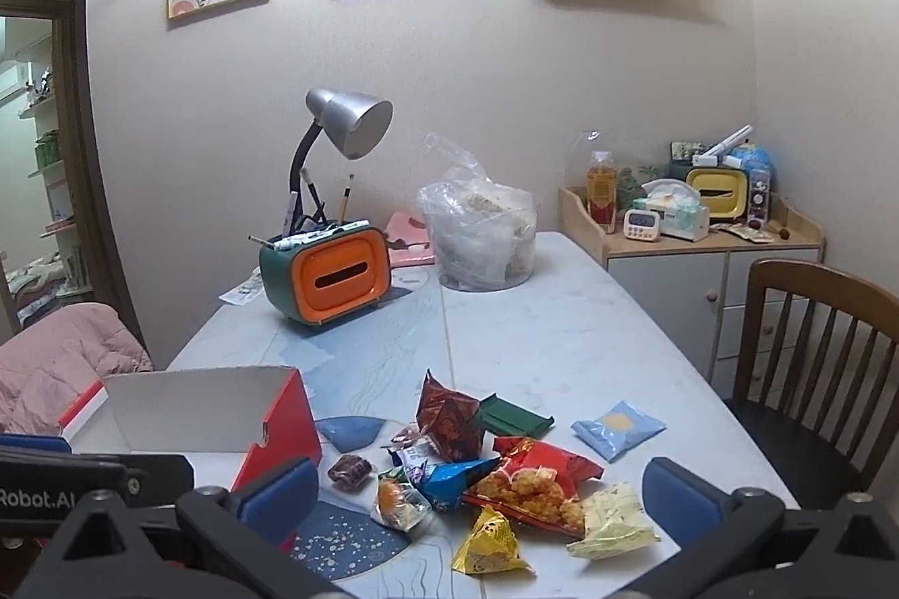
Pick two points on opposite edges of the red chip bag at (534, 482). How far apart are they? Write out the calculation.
Physical size: about 6.7 cm
Endpoints: (522, 520), (548, 444)
Size in the image = sqrt((548 - 522)^2 + (520 - 444)^2) = 80 px
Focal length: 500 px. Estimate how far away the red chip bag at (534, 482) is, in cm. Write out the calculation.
Distance = focal length * physical size / size in the image = 500 * 6.7 / 80 = 41.9 cm
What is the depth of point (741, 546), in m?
0.068
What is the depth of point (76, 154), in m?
1.898
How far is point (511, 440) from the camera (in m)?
0.439
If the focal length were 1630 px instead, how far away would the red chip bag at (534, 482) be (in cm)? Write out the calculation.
Distance = focal length * physical size / size in the image = 1630 * 6.7 / 80 = 136.5 cm
